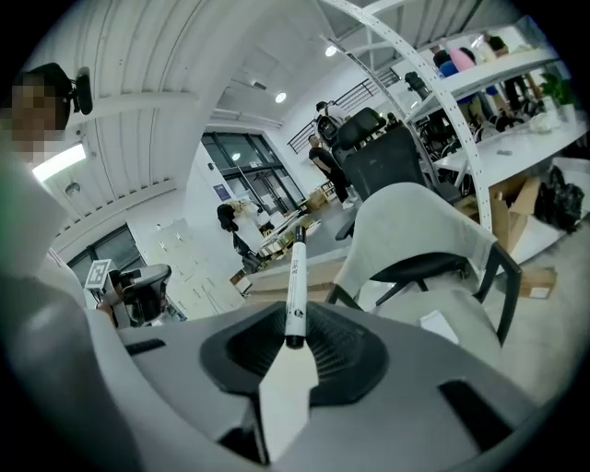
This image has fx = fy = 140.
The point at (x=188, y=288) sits 1.63 m from the camera.
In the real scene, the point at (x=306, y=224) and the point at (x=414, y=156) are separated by 2.36 m, point to point.
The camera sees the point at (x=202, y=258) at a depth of 1.94 m.
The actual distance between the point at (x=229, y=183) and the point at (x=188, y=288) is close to 3.10 m.
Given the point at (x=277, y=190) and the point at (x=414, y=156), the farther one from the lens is the point at (x=277, y=190).
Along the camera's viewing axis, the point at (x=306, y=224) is 2.89 m out.
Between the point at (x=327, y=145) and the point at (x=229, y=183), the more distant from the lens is the point at (x=229, y=183).
